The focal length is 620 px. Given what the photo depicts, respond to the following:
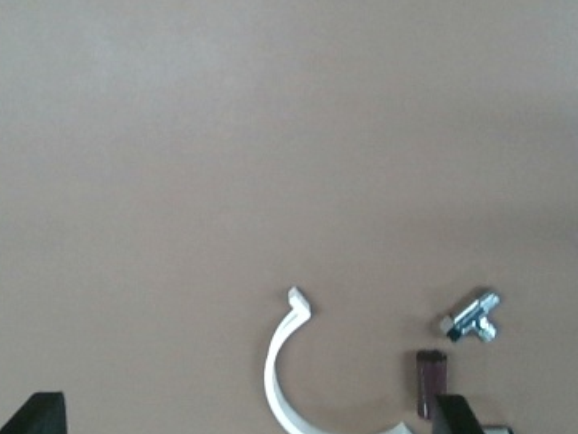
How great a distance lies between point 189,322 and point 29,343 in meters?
0.170

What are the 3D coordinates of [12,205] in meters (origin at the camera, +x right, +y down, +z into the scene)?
(-0.272, -0.011, 0.607)

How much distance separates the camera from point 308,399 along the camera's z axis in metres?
0.624

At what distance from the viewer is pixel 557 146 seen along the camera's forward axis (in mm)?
553

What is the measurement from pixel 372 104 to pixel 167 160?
7.79 inches

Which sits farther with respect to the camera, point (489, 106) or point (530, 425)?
point (530, 425)

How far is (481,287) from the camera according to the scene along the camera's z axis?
586 mm

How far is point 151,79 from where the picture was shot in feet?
1.871

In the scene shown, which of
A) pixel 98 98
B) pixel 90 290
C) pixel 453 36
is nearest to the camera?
pixel 453 36

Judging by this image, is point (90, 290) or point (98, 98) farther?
point (90, 290)

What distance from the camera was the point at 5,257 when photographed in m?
0.619

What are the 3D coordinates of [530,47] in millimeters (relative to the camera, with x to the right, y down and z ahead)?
(212, -149, 537)

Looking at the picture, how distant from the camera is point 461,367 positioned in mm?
604

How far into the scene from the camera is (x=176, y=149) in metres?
0.582

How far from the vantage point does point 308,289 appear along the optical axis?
0.600 meters

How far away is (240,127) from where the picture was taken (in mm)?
573

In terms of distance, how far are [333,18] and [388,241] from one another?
20.9cm

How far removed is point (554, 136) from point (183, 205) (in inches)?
13.65

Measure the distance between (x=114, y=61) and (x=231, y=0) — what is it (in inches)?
4.82

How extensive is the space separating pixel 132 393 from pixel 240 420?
0.377 ft

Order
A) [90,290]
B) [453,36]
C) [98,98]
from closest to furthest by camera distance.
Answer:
[453,36], [98,98], [90,290]

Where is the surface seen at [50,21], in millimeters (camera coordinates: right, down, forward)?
(-221, -181, 567)

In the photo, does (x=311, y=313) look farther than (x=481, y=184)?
Yes
